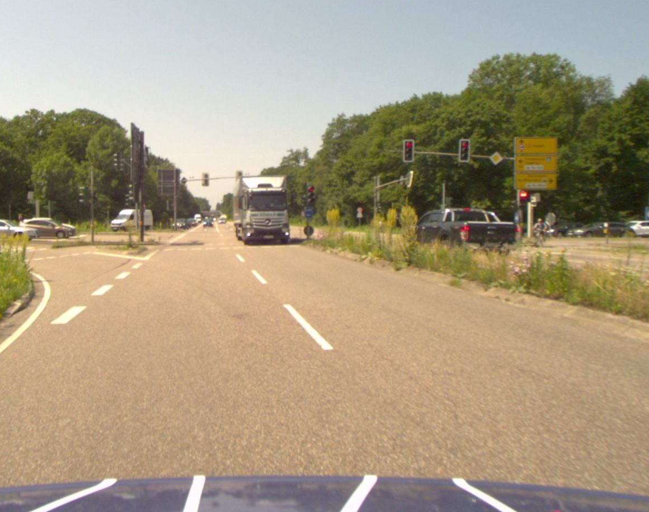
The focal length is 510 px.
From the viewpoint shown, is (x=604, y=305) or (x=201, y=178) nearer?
(x=604, y=305)

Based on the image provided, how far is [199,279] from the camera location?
13.1 metres

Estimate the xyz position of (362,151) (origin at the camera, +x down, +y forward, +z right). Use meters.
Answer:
(-15.90, 79.19, 4.72)

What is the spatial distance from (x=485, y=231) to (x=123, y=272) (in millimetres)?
11206

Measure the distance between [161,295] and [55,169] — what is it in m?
55.0

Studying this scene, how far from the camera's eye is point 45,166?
5471cm

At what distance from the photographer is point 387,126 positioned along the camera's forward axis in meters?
78.1

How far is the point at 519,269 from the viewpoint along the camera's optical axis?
10263 mm

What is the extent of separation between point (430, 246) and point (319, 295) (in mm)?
5718

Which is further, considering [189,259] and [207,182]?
[207,182]

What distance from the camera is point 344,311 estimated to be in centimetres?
899

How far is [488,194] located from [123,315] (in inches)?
2485

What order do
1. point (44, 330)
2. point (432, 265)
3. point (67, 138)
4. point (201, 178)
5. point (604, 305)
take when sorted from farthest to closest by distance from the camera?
1. point (67, 138)
2. point (201, 178)
3. point (432, 265)
4. point (604, 305)
5. point (44, 330)

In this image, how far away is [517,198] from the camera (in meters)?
64.3

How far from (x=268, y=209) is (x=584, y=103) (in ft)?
207

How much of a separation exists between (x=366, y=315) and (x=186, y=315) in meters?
2.98

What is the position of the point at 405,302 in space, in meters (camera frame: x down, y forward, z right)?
(0.83, 9.88, 1.31)

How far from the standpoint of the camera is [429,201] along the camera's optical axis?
2817 inches

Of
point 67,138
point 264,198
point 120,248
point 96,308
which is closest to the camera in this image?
point 96,308

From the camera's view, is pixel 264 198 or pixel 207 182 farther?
pixel 207 182

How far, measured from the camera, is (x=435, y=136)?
65765mm

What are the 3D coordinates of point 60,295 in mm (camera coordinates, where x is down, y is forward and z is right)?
(937, 10473, -5989)

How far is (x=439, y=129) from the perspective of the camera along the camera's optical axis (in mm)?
65114
